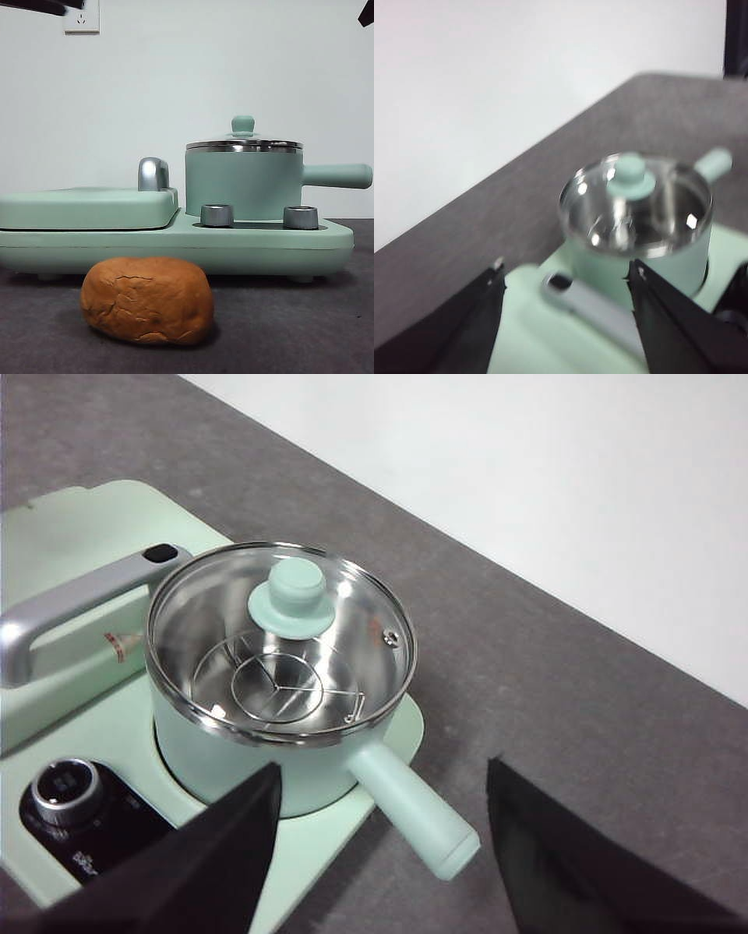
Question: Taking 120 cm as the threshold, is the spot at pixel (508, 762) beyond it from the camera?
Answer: No

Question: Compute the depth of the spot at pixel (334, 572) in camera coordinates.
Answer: 36.4 cm or so.

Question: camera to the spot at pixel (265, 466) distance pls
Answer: Approximately 71.7 cm.

